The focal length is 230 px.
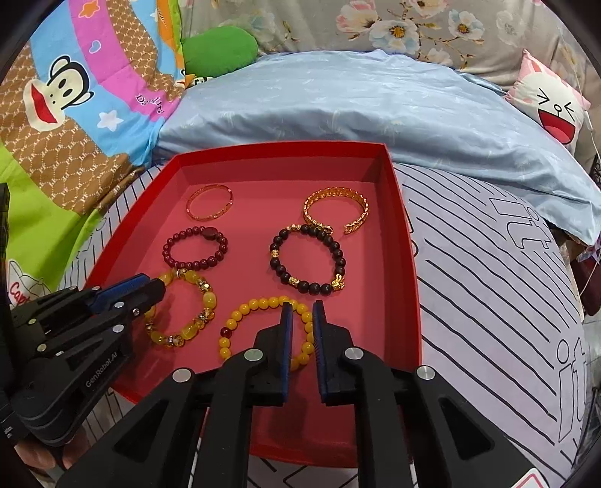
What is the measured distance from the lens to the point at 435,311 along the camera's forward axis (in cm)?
14.4

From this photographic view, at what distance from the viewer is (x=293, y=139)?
1.128 feet

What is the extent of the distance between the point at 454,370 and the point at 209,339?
0.172 metres

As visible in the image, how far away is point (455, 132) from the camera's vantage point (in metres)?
0.268

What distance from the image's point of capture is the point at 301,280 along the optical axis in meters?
0.167

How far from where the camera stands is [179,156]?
234 mm

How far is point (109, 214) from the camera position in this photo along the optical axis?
0.881ft

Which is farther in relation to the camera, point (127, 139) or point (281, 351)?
point (127, 139)

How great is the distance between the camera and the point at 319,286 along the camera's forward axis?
16.2 cm

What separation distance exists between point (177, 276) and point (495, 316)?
26.9cm

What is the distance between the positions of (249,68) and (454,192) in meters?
0.863

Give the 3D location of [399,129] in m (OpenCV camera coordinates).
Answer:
(0.144, -0.182, 0.287)

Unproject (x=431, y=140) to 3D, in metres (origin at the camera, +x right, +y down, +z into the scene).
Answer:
(0.196, -0.169, 0.282)

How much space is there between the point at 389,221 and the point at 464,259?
7.8 centimetres

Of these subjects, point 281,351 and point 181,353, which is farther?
point 181,353

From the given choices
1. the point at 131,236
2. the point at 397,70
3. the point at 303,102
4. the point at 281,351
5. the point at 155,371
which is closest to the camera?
the point at 281,351

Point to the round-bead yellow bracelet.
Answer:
(263,306)

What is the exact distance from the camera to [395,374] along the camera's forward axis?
0.072 metres
